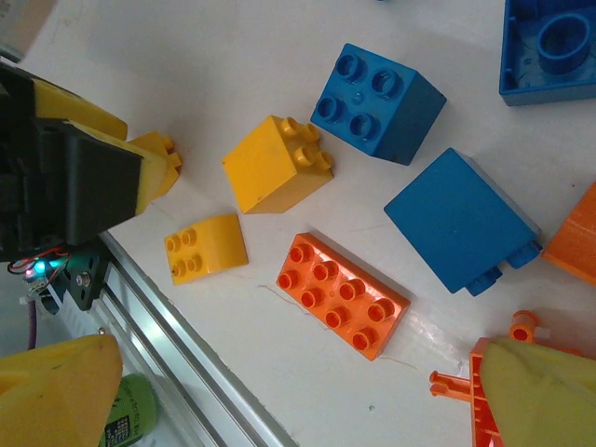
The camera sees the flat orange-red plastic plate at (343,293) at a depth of 16.8 centimetres.
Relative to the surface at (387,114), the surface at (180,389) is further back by 14.1 centimetres.
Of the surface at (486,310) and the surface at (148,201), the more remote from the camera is the surface at (148,201).
